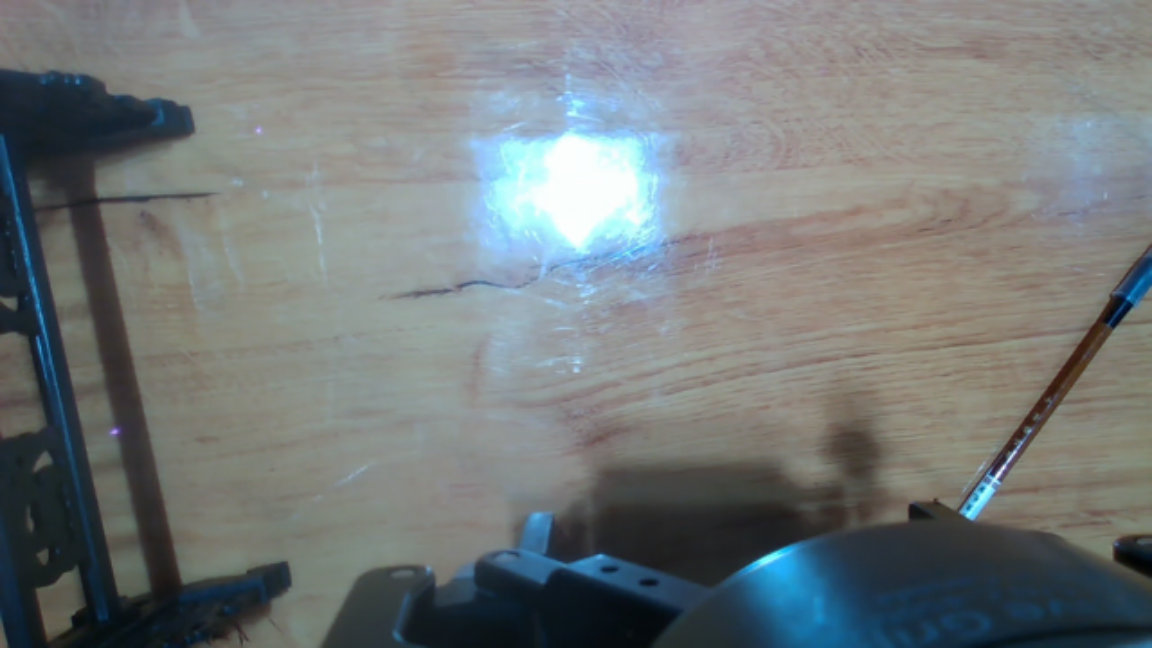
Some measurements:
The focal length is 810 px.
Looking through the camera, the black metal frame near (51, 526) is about thirty-four centimetres away.
